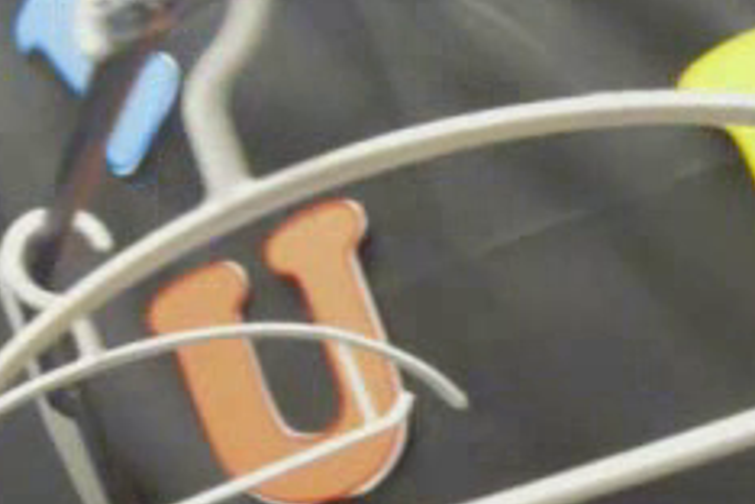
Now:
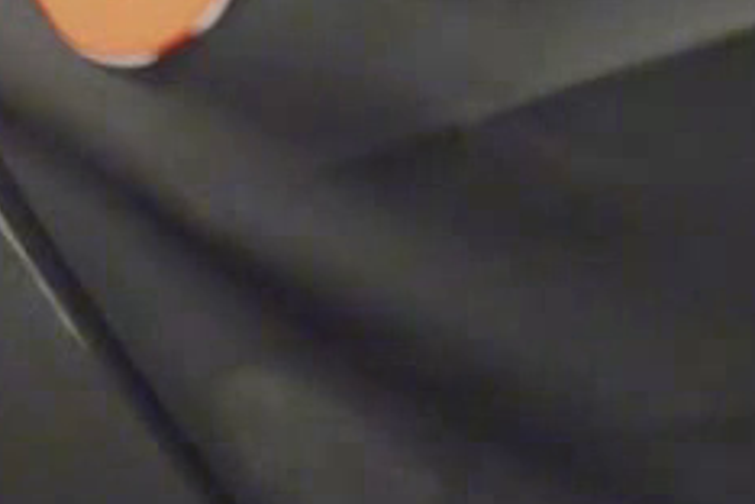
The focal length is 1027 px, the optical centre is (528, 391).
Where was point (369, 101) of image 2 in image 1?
out of view
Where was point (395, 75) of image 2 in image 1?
out of view
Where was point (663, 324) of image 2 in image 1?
out of view
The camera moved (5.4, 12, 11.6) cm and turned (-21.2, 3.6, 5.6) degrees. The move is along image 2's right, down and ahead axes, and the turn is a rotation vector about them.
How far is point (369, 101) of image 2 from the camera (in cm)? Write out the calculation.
Match in image 1: out of view, so can't triangulate
Estimated depth ≈ 76.8 cm
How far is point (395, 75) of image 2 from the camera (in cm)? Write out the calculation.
Match in image 1: out of view, so can't triangulate
Estimated depth ≈ 75.0 cm
